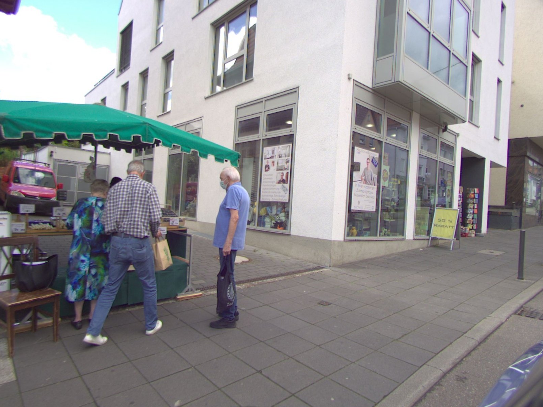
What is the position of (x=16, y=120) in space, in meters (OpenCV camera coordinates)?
(-2.17, -0.68, 2.73)

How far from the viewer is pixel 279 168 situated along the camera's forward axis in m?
8.29

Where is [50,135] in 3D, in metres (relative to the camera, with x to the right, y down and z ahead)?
(-1.98, -0.58, 2.89)

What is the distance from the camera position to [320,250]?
7.25m

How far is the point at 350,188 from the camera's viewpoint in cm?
737

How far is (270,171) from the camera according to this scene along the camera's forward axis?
8557mm

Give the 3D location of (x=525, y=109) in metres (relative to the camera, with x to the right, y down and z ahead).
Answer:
(12.61, -4.53, 17.61)

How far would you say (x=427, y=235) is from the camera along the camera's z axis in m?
10.1

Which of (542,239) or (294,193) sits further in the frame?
(542,239)

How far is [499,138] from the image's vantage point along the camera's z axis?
14472mm

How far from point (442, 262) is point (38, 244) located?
766 cm

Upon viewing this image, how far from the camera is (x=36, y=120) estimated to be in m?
2.81

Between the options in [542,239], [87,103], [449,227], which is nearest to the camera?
[87,103]

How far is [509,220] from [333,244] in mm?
13836

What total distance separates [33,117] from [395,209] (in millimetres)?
23200

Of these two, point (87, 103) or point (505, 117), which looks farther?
point (505, 117)

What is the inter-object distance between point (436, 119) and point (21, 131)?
10327mm

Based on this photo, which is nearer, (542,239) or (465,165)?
(542,239)

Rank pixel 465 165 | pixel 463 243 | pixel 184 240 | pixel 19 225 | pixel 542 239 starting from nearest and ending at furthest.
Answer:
1. pixel 19 225
2. pixel 184 240
3. pixel 463 243
4. pixel 542 239
5. pixel 465 165

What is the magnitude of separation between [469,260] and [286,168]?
464 cm

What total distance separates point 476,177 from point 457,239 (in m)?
3.84

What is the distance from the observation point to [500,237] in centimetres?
1262

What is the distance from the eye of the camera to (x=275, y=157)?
844 centimetres
